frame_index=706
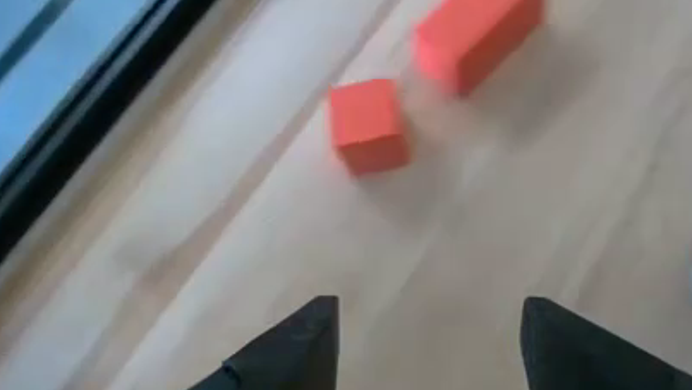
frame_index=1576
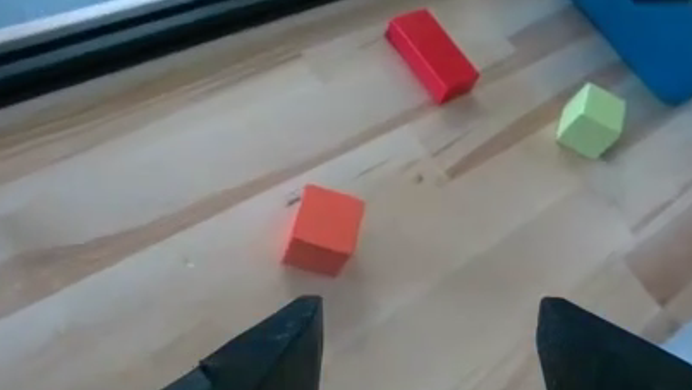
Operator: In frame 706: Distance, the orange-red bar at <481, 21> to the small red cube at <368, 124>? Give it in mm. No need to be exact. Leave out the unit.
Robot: 70
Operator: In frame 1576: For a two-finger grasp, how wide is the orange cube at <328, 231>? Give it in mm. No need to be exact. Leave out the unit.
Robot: 30
